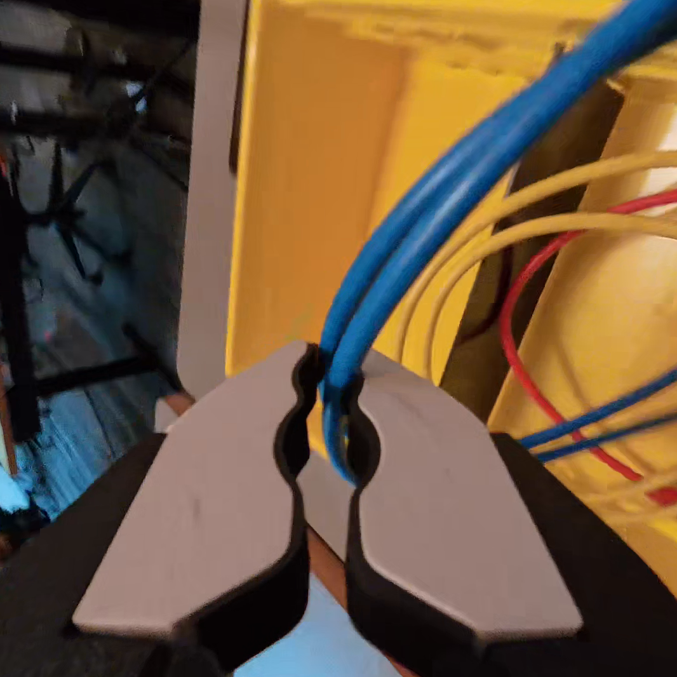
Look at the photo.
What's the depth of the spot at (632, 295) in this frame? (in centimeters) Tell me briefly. Seen from the camera, the spot at (632, 295) lies at a depth of 25.2cm.
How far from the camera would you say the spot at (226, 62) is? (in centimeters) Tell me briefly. The spot at (226, 62) is at a depth of 44.5cm.
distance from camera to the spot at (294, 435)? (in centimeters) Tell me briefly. The spot at (294, 435) lies at roughly 9.8cm from the camera.
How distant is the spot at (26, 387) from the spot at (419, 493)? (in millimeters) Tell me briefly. The estimated distance from the spot at (26, 387) to the spot at (419, 493) is 2069mm.
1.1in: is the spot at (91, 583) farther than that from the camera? yes
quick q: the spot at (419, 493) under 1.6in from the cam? no
